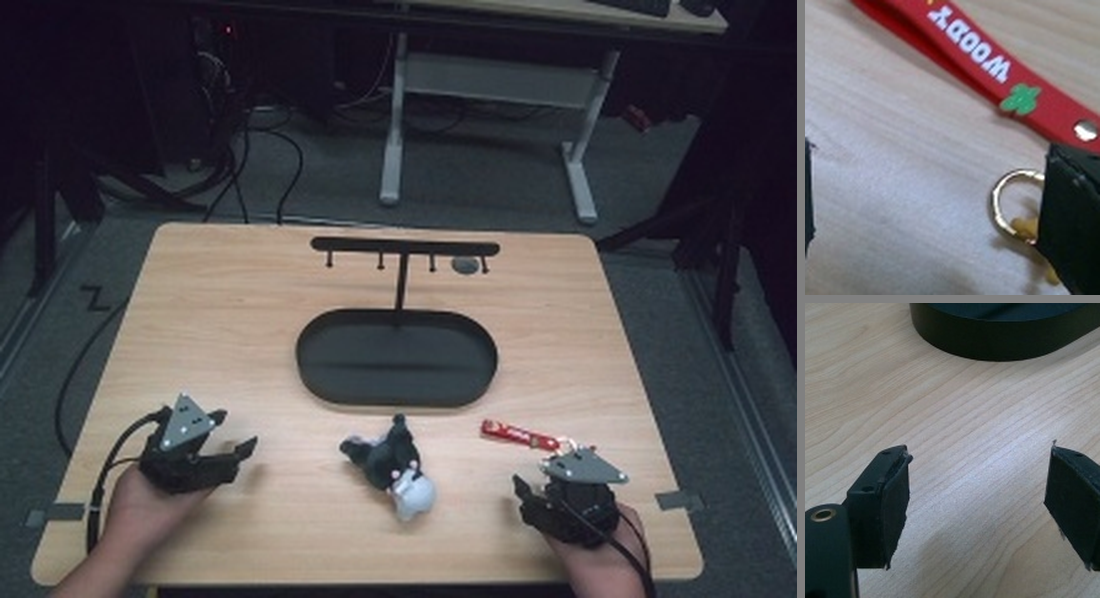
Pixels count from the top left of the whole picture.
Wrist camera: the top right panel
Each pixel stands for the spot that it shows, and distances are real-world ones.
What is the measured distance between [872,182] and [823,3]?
0.233 ft

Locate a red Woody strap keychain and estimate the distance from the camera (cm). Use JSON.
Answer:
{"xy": [977, 54], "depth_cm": 15.4}

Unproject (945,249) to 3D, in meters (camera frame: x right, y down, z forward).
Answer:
(-0.002, 0.028, 0.128)

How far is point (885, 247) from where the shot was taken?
0.408 ft

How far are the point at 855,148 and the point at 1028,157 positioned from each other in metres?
0.054

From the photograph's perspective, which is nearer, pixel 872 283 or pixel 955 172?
pixel 872 283

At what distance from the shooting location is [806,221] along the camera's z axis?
93 millimetres

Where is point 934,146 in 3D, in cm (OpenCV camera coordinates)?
(-0.6, 0.0, 14.3)

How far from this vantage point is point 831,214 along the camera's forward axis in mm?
125

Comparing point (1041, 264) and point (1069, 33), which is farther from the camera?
point (1069, 33)

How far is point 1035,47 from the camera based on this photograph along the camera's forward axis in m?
0.173

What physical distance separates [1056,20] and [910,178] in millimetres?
89

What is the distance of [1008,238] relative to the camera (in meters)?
0.135

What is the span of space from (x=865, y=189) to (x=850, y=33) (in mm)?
58

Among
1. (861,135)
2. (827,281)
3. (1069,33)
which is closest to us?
(827,281)

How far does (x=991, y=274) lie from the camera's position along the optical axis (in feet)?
0.421

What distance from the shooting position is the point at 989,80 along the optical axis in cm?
15.3

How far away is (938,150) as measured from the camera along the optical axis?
0.143 metres
